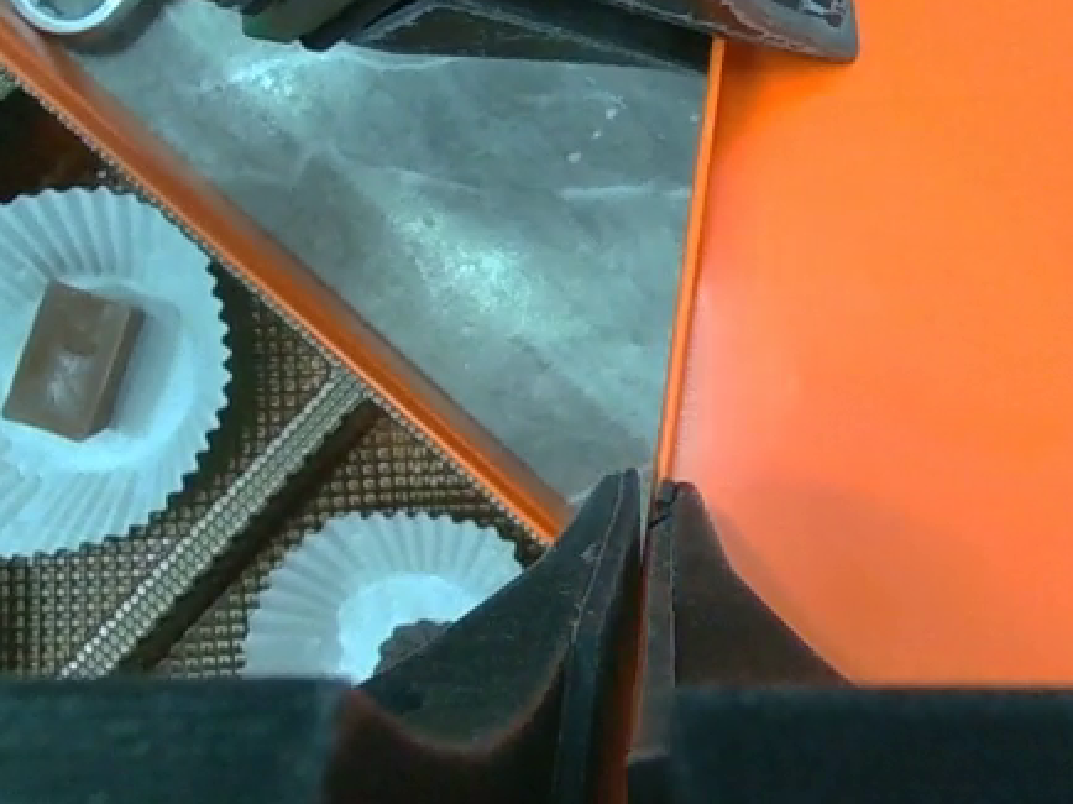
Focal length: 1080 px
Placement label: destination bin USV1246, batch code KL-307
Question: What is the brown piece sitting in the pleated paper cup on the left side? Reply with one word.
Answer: Chocolate

Question: What length does the brown square located at (72, 362) have? Report lengths in mm.
Answer: 35

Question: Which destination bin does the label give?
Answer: The label gives destination bin USV1246.

Question: For a two-finger grasp, how wide is the brown square located at (72, 362)? Report lengths in mm.
Answer: 24

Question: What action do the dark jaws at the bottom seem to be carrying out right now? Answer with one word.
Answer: Gripping

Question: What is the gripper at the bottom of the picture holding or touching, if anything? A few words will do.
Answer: the edge of an orange panel

